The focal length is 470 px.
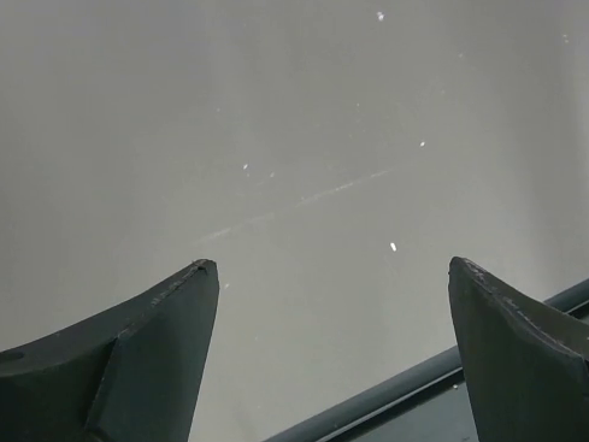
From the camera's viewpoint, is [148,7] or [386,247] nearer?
[148,7]

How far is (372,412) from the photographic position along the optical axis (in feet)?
1.439

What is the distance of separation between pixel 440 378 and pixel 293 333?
0.526ft

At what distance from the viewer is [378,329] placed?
41.4cm

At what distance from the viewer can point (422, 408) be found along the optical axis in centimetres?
44.1

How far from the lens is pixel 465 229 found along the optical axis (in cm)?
41.5

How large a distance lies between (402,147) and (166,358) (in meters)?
0.314

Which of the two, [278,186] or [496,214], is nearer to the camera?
[278,186]

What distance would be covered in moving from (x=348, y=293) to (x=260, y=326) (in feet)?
0.256

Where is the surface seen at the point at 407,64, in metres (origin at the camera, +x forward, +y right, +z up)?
(0.370, 0.091, 0.126)

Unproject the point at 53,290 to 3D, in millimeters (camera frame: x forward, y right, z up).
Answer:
(341, -168, -49)

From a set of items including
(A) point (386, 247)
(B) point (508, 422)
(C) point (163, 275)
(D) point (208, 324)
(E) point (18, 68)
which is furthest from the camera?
(A) point (386, 247)

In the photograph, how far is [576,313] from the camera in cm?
47.2

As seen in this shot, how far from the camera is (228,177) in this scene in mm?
354

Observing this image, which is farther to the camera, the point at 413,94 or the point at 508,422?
the point at 413,94

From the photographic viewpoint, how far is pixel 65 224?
334 mm

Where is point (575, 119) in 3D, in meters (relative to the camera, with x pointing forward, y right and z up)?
(0.421, 0.265, 0.095)

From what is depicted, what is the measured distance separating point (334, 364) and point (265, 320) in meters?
0.076

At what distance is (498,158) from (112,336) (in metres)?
0.393

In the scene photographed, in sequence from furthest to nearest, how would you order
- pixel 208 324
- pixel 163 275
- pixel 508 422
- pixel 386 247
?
pixel 386 247, pixel 163 275, pixel 208 324, pixel 508 422

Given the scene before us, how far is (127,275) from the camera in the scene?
351 mm

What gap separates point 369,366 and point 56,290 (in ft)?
0.850

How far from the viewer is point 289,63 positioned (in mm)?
348
